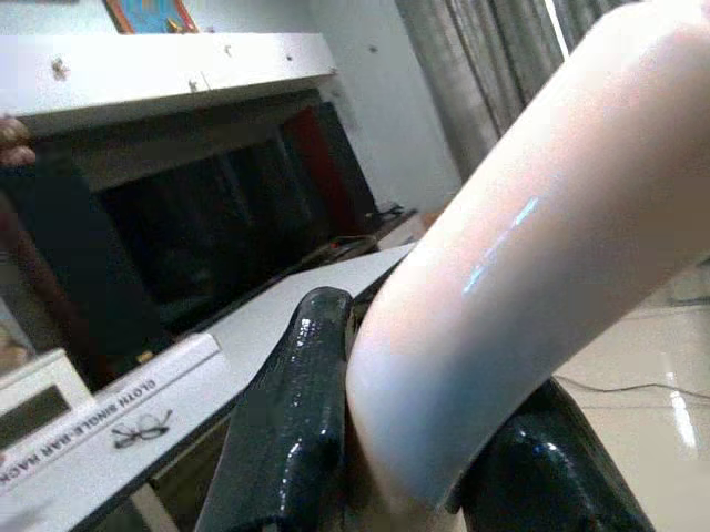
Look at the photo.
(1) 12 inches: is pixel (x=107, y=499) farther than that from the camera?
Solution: Yep
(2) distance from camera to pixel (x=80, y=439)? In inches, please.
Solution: 38.6 inches or so.
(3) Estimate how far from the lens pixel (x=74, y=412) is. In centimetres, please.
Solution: Approximately 104.8 centimetres.
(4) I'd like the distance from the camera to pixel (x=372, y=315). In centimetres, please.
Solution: Around 6.5 centimetres.
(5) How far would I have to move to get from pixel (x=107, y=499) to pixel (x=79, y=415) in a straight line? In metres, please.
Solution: approx 0.393 metres
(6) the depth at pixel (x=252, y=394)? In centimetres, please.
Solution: Depth: 6.1 centimetres.
